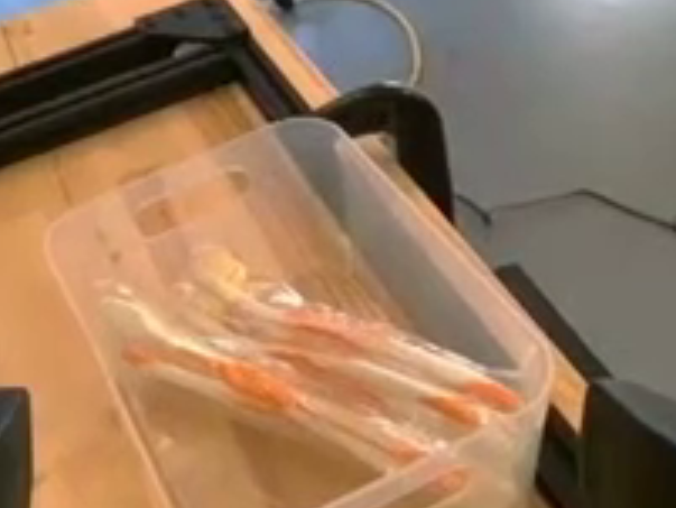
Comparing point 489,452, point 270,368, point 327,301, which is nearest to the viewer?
point 489,452

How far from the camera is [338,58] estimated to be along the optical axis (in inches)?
91.23

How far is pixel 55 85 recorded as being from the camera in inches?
26.94

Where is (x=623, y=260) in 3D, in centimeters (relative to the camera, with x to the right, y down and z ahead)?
(43.9, 0.9, 175.6)

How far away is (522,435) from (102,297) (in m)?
0.196

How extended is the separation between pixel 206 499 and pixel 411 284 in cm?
12.2

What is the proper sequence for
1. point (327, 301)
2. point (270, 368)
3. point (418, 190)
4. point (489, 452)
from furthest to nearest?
point (418, 190) → point (327, 301) → point (270, 368) → point (489, 452)

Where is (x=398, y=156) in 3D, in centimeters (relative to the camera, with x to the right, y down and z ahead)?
(3.1, -5.3, 59.1)

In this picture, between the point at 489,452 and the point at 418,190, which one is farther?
the point at 418,190

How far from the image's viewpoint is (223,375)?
1.455 feet

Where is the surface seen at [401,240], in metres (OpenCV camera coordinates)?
(0.025, -0.006, 0.459)

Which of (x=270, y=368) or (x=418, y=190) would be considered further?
(x=418, y=190)

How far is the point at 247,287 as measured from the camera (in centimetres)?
48.1

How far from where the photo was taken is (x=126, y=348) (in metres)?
0.470

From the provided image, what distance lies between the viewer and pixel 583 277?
1743mm

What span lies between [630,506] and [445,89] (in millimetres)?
2113

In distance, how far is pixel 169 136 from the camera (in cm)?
64.1

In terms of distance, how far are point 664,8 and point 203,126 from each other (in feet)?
6.043

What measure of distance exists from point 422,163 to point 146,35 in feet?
0.711

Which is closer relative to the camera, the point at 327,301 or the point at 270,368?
the point at 270,368

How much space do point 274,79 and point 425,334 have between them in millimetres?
241

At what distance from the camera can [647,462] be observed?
95 mm

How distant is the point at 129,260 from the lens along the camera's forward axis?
1.592ft
